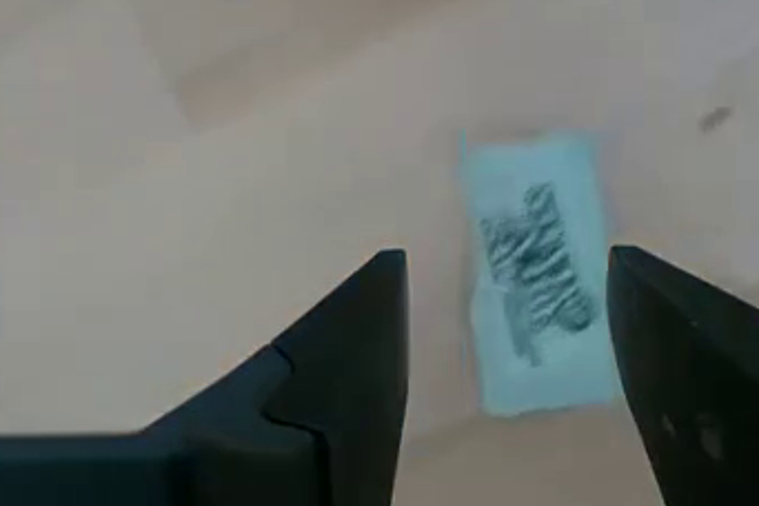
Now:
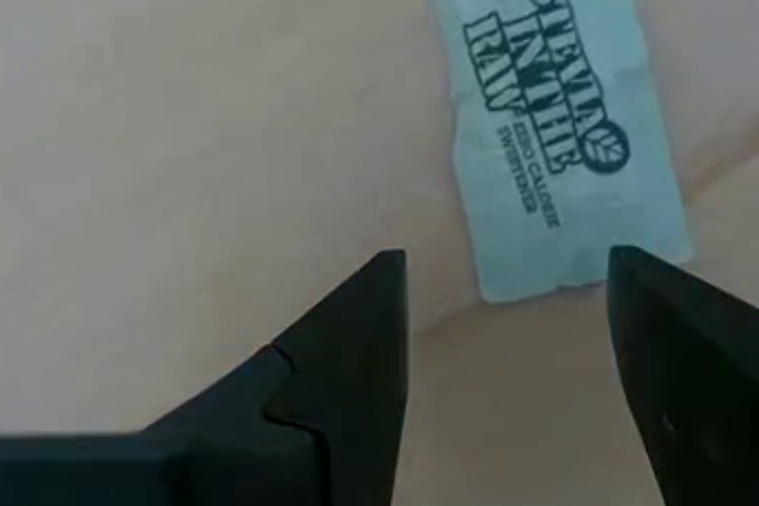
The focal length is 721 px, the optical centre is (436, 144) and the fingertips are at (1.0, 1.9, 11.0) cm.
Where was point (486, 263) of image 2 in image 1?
[491, 388]
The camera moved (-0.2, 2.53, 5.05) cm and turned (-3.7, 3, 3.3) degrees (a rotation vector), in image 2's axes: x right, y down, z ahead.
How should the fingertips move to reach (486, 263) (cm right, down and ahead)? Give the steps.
Same point in image 1: (491, 388)
Lens distortion: small
Without the rotation = (491, 388) rotated by (3.7, -3, -3.3) degrees = (465, 334)
Shift in y = 334 - 263 = 71 px
Pixels from centre = 334 - 144 = 190 px
Depth = (focal length * move down - pixels from centre * move ahead) / shift = (721 * 2.53 - 190 * 5.05) / 71 = (1824.13 - 959.5) / 71 = 864.63 / 71 = 12.2 cm
Right of the camera = (x - centre x) * depth / focal length = (486 - 436) * 12.2 / 721 = 0.8 cm
Down from the camera = (y - centre y) * depth / focal length = (263 - 144) * 12.2 / 721 = 2.0 cm
Offset = (right, down, depth) - fingertips = (0.8, 2.0, 12.2) - (1.0, 1.9, 11.0) = (-0.2, 0.1, 1.2) cm
Between the fingers? maybe
